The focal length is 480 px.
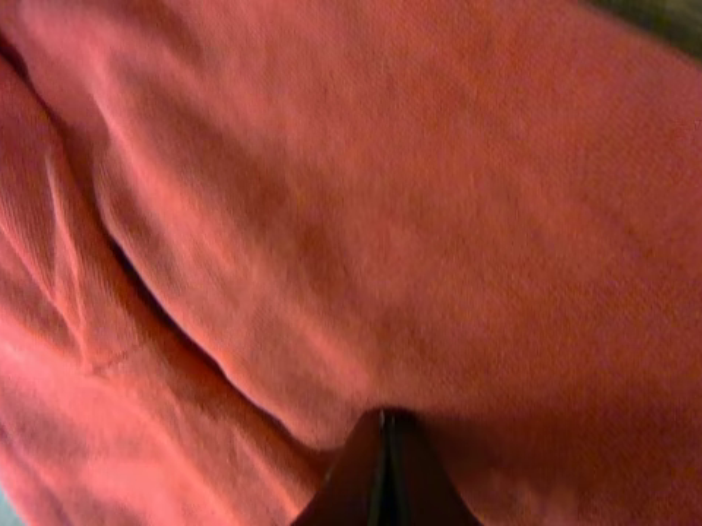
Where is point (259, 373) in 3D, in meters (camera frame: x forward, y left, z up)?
(0.108, 0.020, -0.025)

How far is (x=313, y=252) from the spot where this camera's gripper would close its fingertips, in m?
0.040

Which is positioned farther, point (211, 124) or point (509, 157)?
point (211, 124)

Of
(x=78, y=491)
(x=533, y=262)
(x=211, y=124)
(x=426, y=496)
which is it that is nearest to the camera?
(x=426, y=496)

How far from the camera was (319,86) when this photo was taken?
0.310 ft

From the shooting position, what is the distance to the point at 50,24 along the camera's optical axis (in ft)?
0.406

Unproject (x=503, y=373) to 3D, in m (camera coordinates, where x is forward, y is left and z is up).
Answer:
(0.084, -0.028, -0.020)

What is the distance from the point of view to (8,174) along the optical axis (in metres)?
0.132

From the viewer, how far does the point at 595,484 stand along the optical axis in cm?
8.1

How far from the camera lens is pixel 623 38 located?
71 millimetres

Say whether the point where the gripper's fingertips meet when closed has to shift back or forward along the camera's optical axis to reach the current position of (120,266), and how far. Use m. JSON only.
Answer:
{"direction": "forward", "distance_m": 0.032}

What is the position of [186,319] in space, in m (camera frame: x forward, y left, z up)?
(0.117, 0.039, -0.013)

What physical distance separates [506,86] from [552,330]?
4.3 centimetres

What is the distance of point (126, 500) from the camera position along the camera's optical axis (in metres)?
0.143

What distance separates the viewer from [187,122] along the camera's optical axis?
10.7 centimetres

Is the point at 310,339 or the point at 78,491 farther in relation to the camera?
the point at 78,491

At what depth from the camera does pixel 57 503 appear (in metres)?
0.156

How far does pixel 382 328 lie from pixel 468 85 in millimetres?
48

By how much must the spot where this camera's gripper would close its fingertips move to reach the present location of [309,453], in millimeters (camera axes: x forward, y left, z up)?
(12, 16, -8)

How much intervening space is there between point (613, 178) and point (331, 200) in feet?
0.170

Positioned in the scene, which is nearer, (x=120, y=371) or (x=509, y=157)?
(x=509, y=157)

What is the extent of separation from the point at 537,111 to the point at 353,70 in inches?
1.39

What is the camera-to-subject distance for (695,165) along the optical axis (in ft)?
0.228

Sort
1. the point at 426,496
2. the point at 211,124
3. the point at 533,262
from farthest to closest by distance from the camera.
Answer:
the point at 211,124 > the point at 533,262 > the point at 426,496

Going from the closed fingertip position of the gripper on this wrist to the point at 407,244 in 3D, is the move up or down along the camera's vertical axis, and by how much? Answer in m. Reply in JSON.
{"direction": "up", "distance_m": 0.038}

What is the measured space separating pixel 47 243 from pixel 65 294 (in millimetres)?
15

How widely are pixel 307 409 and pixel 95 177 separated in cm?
8.1
